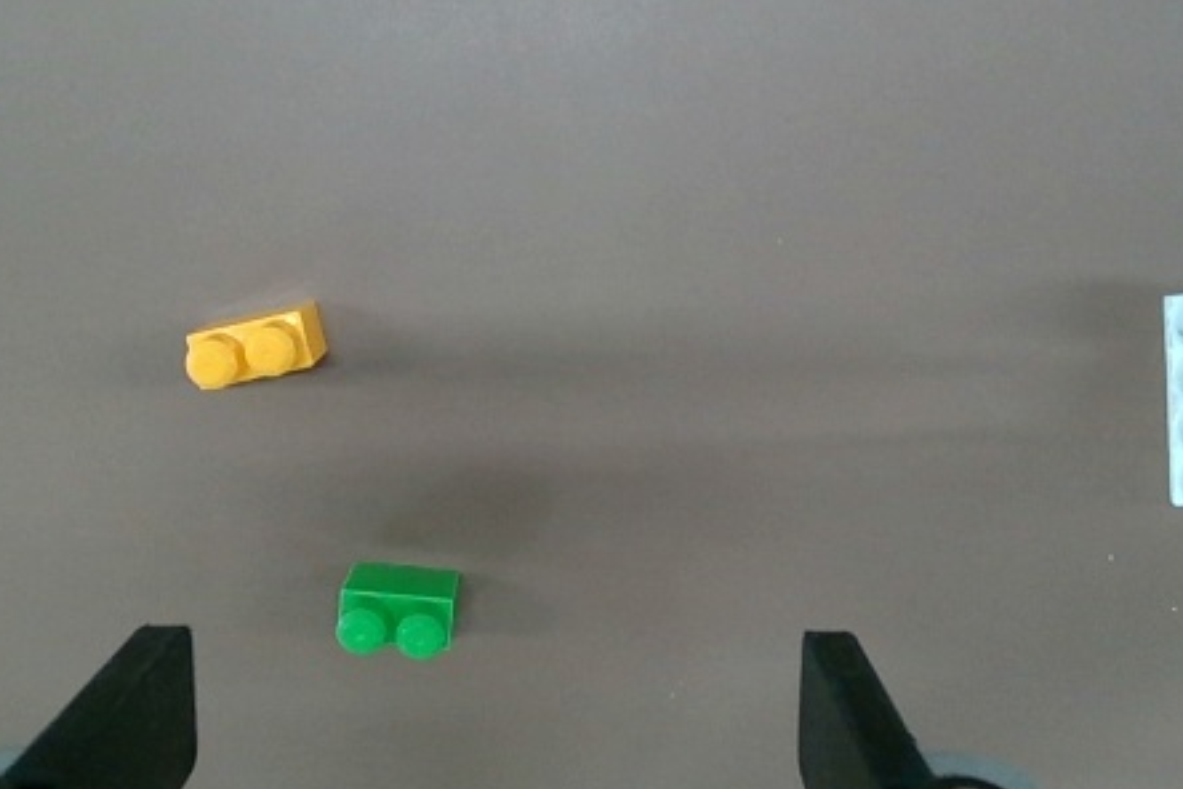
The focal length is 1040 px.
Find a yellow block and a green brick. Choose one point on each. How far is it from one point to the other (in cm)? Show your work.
Yellow block: at (230, 353), depth ~ 53.3 cm
Green brick: at (403, 606), depth ~ 56.4 cm
Offset across the image ~ 16.5 cm
Depth offset = 56.4 - 53.3 = 3.1 cm
Total distance = sqrt(offset across the image**2 + depth offset**2) = sqrt(16.5**2 + 3.1**2) = 16.8 cm
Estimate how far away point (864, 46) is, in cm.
56.7
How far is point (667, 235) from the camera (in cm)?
58.0
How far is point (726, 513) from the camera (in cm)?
60.6
